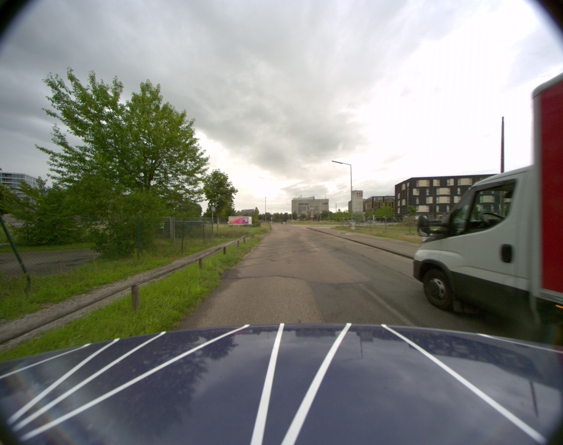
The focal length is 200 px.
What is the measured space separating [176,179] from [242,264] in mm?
7647

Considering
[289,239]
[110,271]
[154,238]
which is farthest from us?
[289,239]

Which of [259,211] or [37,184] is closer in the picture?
[37,184]

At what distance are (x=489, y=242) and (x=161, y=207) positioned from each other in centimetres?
1068

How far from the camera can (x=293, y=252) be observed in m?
10.6

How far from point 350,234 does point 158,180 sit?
17431 millimetres

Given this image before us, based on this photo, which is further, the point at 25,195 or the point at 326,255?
the point at 25,195

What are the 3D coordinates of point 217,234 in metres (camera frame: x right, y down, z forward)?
(-6.51, 1.01, 19.65)

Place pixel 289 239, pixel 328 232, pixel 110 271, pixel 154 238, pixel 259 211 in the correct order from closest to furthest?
pixel 110 271 < pixel 154 238 < pixel 289 239 < pixel 328 232 < pixel 259 211

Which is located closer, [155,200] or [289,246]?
[155,200]

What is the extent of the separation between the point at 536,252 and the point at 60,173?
15235 millimetres

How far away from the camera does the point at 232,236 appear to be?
65.6 feet

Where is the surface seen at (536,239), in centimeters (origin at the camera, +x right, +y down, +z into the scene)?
(267, 15, 209)

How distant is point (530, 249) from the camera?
2053mm

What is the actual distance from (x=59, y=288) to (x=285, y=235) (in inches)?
738

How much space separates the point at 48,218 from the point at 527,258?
21.5 meters

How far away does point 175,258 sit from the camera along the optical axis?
8.68m

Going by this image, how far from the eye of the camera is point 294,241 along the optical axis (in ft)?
51.4

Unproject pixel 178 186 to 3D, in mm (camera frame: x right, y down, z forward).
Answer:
(-7776, -2856, 14802)

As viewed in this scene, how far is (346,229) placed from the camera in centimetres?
2741

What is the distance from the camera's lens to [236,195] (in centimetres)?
2166

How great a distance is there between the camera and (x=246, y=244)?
12.9 m

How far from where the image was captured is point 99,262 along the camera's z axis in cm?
818
